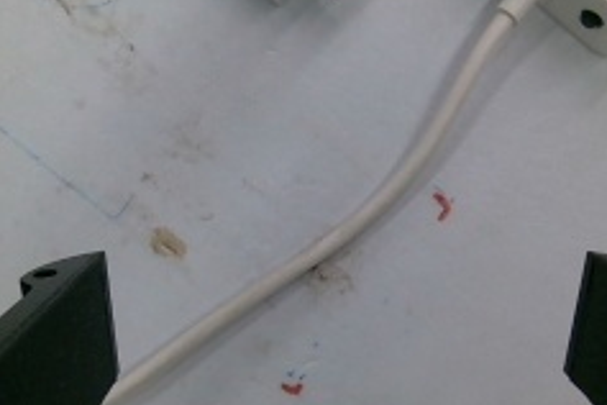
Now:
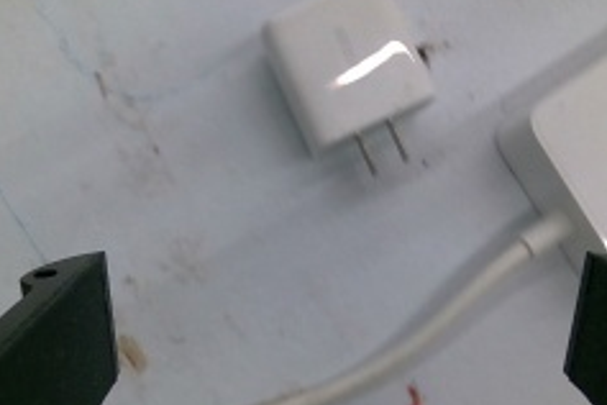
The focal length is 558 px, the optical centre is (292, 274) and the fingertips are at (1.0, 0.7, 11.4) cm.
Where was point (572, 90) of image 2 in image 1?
out of view
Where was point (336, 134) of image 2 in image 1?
out of view
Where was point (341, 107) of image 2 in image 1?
out of view
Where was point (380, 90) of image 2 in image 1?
out of view
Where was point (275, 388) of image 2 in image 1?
[308, 233]
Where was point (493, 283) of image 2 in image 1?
[482, 63]
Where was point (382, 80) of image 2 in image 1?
out of view
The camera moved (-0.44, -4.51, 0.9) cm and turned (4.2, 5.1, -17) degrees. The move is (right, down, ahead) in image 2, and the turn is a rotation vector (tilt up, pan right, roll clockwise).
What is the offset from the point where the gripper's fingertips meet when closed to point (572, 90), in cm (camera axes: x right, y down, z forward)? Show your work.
Same point in image 1: out of view, so can't triangulate
Estimated depth ≈ 18.9 cm
Right of the camera = (x - centre x) * depth / focal length = (572 - 292) * 18.9 / 558 = 9.5 cm
Down from the camera = (y - centre y) * depth / focal length = (90 - 274) * 18.9 / 558 = -6.2 cm
Offset = (right, down, depth) - fingertips = (9.5, -6.2, 18.9) - (1.0, 0.7, 11.4) = (8.5, -6.9, 7.5) cm
If I closed now, would that point be between the fingertips? no
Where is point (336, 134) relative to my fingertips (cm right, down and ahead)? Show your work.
Same point in image 1: out of view, so can't triangulate
Estimated depth ≈ 19.1 cm
Right of the camera = (x - centre x) * depth / focal length = (336 - 292) * 19.1 / 558 = 1.5 cm
Down from the camera = (y - centre y) * depth / focal length = (134 - 274) * 19.1 / 558 = -4.8 cm
Offset = (right, down, depth) - fingertips = (1.5, -4.8, 19.1) - (1.0, 0.7, 11.4) = (0.5, -5.5, 7.7) cm
If I closed now, would that point be between the fingertips? no
